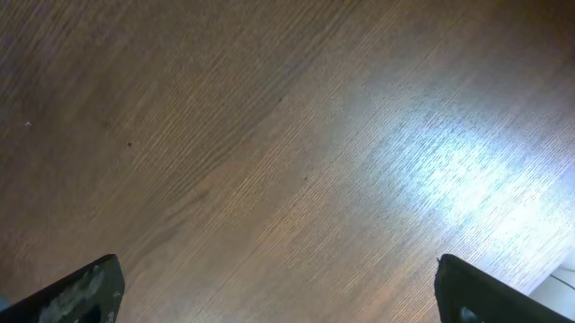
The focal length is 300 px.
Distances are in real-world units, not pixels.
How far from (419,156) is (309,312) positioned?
0.674ft

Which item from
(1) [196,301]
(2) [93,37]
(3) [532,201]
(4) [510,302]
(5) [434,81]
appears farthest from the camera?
(3) [532,201]

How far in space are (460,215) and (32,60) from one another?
0.43m

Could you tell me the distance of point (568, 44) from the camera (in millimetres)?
301

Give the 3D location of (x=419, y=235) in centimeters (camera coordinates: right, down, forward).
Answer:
(14.2, 8.0, 33.0)

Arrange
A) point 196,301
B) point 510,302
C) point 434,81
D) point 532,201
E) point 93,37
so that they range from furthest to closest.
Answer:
point 532,201, point 196,301, point 434,81, point 93,37, point 510,302

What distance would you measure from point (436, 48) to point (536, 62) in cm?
10.7

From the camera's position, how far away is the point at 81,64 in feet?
0.83

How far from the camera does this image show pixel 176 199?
0.29 meters

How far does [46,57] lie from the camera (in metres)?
0.25

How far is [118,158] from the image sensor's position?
0.27 metres

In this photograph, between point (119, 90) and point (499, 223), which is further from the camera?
point (499, 223)

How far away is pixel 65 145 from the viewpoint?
0.869 ft

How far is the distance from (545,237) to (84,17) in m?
0.52

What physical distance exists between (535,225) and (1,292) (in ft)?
1.85

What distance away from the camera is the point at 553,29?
0.30 metres

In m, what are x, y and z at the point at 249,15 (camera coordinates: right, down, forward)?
(-0.033, -0.126, 0.260)

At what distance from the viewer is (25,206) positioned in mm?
273

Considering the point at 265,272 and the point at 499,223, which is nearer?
the point at 265,272

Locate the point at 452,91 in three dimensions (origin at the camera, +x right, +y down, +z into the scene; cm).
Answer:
(16.1, -6.9, 29.8)

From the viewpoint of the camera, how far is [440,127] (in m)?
0.30

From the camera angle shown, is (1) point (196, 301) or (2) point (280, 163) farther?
(1) point (196, 301)

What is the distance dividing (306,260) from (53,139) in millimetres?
265
